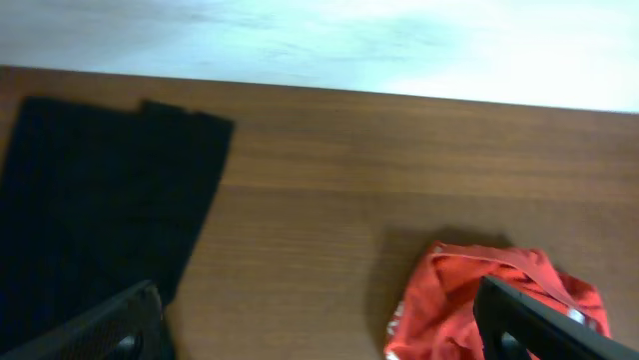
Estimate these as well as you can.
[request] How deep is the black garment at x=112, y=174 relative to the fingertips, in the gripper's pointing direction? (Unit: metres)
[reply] 0.290 m
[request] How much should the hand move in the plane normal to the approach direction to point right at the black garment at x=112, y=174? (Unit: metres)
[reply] Left by 0.258 m, down by 0.097 m
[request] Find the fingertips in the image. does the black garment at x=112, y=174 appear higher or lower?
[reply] Higher
